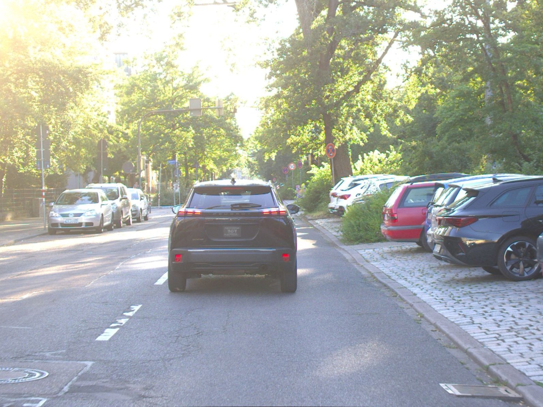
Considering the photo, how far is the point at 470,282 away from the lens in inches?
668

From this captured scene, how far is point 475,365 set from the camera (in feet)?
34.0

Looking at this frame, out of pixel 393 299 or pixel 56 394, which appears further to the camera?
pixel 393 299

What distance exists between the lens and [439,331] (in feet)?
40.7

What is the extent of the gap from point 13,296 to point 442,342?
6472 mm

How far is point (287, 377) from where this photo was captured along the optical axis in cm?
897

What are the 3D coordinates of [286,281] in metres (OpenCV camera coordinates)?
(0.20, 1.03, 15.44)

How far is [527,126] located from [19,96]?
17.8 meters

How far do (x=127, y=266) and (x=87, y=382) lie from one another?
1220 centimetres

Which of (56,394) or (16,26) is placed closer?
(56,394)

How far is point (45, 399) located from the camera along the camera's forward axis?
26.0ft

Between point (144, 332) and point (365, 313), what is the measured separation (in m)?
3.14

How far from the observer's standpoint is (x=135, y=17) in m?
42.7

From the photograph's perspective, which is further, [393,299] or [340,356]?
[393,299]

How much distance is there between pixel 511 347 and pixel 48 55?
33501 mm

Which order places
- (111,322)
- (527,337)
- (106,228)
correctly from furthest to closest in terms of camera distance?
(106,228)
(111,322)
(527,337)

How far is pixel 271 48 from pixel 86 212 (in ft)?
46.9

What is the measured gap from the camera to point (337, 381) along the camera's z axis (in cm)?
887

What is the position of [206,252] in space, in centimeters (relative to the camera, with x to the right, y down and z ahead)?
(-84, 63, 1493)

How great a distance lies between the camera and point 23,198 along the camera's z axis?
176 feet

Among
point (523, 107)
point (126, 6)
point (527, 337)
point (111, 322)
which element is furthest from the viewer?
point (126, 6)

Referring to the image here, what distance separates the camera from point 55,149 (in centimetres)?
4051

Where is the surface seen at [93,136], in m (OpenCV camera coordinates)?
(-8.52, -3.18, 55.54)
